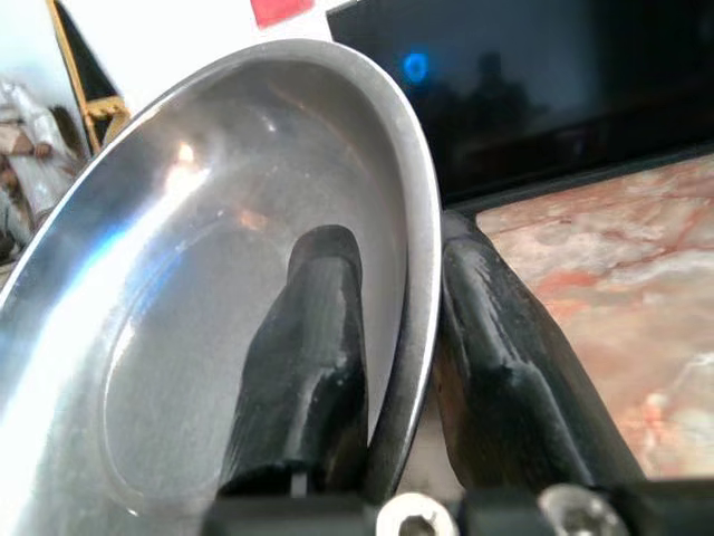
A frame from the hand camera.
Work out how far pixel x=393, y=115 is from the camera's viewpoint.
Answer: Around 9.8 cm.
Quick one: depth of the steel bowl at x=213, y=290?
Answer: Around 16.4 cm.
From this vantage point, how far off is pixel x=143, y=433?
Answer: Around 15.0 cm.
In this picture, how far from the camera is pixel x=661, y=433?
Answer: Around 27.2 cm.
